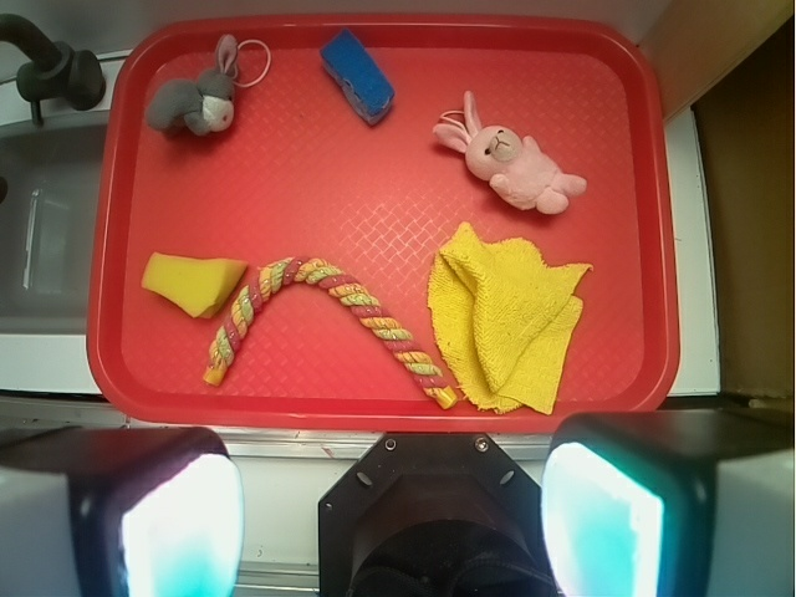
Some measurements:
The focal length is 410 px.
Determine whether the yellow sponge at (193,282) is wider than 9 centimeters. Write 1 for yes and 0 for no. 0
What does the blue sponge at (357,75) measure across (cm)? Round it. Probably around 3 centimeters.
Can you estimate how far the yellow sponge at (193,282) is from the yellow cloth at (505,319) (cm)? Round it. Approximately 22 centimeters.
